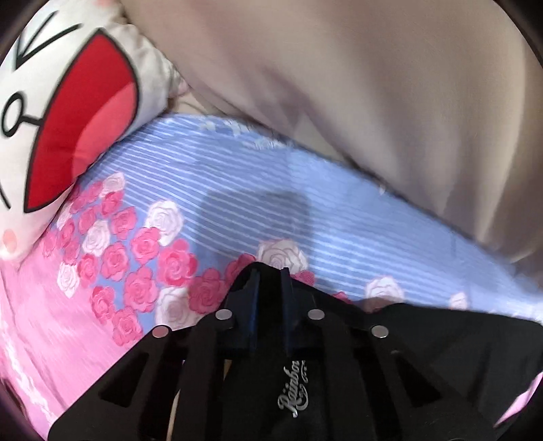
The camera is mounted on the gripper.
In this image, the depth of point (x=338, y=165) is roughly 0.195 m.
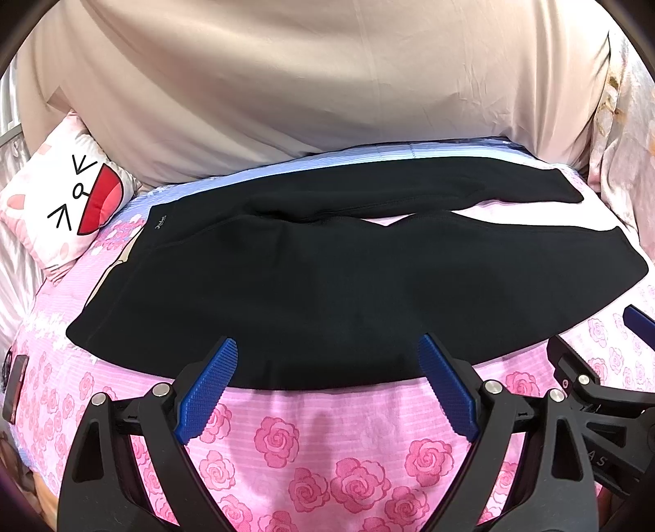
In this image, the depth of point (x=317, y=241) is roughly 0.279 m.
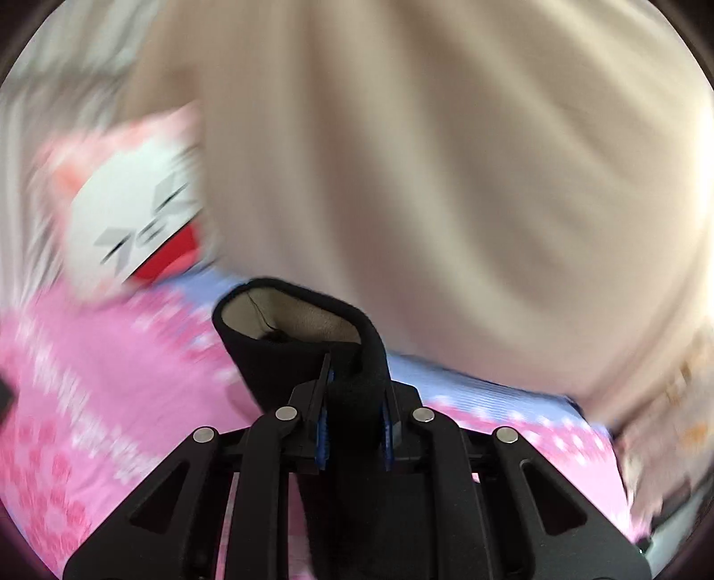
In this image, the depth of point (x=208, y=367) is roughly 0.368 m.
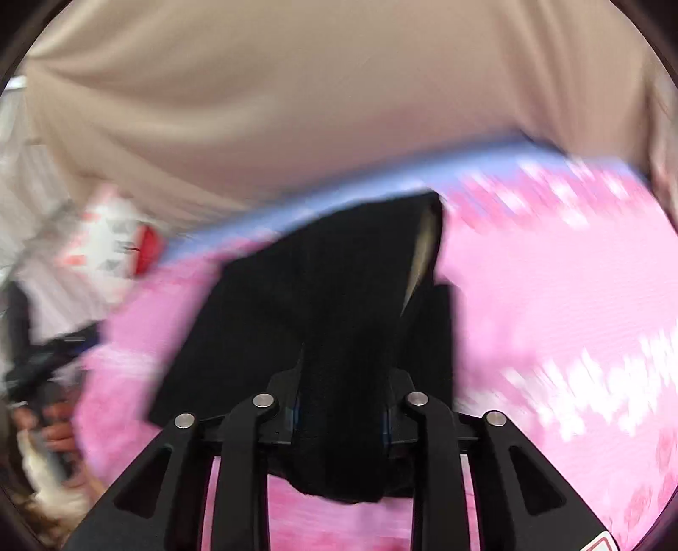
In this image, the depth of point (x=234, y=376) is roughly 0.238 m.
